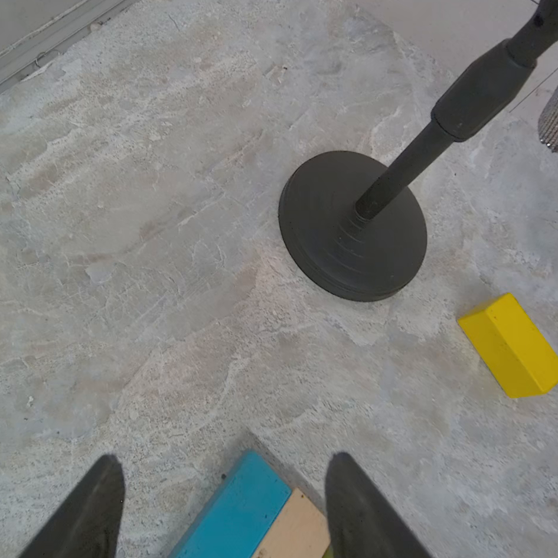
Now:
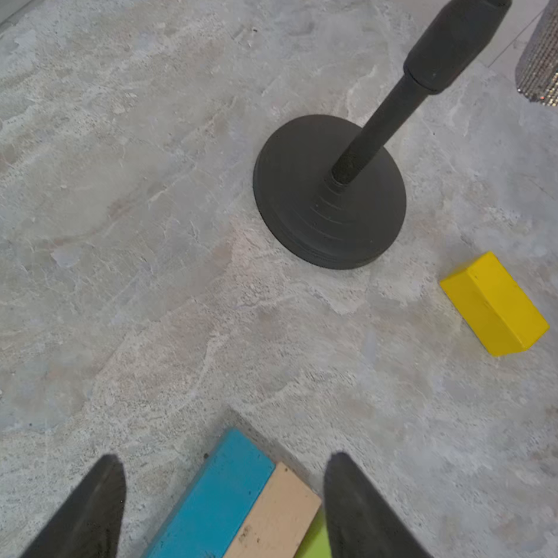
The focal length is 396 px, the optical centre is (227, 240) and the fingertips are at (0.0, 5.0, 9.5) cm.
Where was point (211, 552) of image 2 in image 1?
out of view
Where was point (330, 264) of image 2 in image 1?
[350, 296]
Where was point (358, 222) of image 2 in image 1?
[379, 257]
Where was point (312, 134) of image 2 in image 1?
[337, 169]
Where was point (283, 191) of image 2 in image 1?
[306, 222]
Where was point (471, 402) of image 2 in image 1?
[488, 442]
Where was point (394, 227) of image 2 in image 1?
[414, 263]
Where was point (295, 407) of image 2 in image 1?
[312, 435]
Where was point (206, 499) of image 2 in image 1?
[223, 519]
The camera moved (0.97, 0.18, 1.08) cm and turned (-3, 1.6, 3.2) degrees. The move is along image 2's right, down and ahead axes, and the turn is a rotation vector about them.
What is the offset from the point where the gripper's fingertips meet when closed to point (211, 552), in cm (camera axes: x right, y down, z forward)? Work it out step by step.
Match in image 1: out of view, so can't triangulate
Estimated depth ~ 18.7 cm
Right of the camera ~ -0.7 cm
Down from the camera ~ 13.7 cm
From the fingertips = (right, down, depth) - fingertips = (-0.7, 13.7, 18.7) - (0.0, 5.0, 9.5) = (-0.7, 8.7, 9.2) cm
Between the fingers? no
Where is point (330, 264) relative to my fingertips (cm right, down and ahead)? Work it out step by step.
Match in image 1: (350, 296)
Lens distortion: small
Corrected for the turn = (350, 296) rotated by (3, -1.6, -3.2) degrees = (340, 268)
Parallax in x = 340 - 330 = 10 px
Pixels from centre = 340 - 227 = 113 px
Depth = (focal length * move right - pixels from centre * move ahead) / parallax = (396 * 0.97 - 113 * 1.08) / 10 = (384.12 - 122.04) / 10 = 262.08 / 10 = 26.2 cm
Right of the camera = (x - centre x) * depth / focal length = (330 - 227) * 26.2 / 396 = 6.8 cm
Down from the camera = (y - centre y) * depth / focal length = (264 - 240) * 26.2 / 396 = 1.6 cm
From the fingertips = (right, down, depth) - fingertips = (6.8, 1.6, 26.2) - (0.0, 5.0, 9.5) = (6.8, -3.4, 16.7) cm
Between the fingers? no
